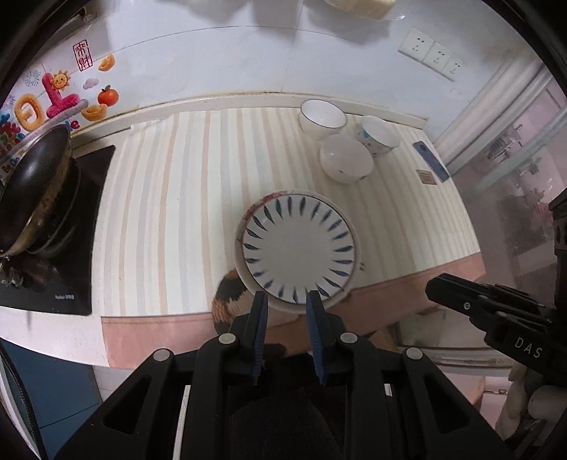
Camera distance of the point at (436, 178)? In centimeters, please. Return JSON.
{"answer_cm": 52.8}
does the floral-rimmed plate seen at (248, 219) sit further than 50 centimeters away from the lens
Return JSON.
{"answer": false}
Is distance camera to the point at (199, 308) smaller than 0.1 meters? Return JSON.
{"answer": false}
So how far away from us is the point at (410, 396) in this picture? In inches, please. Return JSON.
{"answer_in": 1.8}
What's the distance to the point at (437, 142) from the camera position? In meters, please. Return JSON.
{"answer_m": 0.597}
